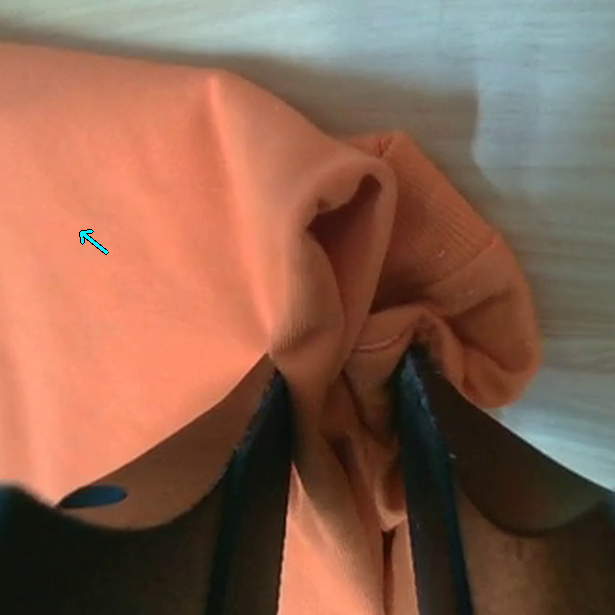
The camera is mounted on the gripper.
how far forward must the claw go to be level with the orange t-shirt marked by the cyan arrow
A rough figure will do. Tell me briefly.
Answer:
Around 3 centimetres forward.
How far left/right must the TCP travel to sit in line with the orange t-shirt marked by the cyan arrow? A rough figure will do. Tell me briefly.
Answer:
Roughly 6 centimetres to the left for the orange t-shirt marked by the cyan arrow.
